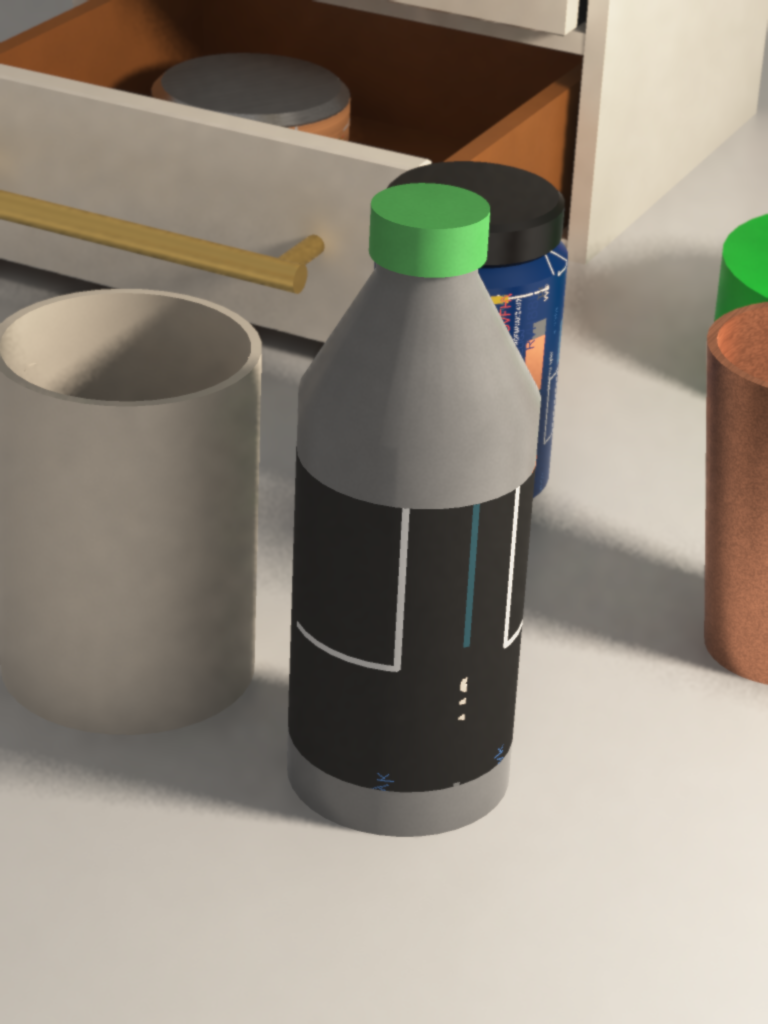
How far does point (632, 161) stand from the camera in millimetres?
1050

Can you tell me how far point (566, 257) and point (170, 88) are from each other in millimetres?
301

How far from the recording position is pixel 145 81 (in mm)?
1118

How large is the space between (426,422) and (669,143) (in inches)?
19.64

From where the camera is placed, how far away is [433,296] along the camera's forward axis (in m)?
0.623

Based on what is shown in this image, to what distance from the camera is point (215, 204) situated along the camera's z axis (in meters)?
0.925

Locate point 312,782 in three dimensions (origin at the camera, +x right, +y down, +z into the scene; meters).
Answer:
(-0.020, 0.074, 0.686)

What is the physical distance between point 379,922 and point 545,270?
244 millimetres

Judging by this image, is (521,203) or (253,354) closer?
(253,354)

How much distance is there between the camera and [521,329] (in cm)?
80.0

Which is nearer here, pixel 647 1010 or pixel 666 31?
pixel 647 1010

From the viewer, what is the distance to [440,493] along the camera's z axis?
2.066 ft

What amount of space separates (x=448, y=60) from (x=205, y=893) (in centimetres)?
54.2

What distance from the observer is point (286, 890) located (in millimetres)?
659

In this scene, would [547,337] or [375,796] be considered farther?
[547,337]

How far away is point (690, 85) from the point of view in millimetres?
1094

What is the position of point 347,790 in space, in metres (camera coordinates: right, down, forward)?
(-0.010, 0.076, 0.679)
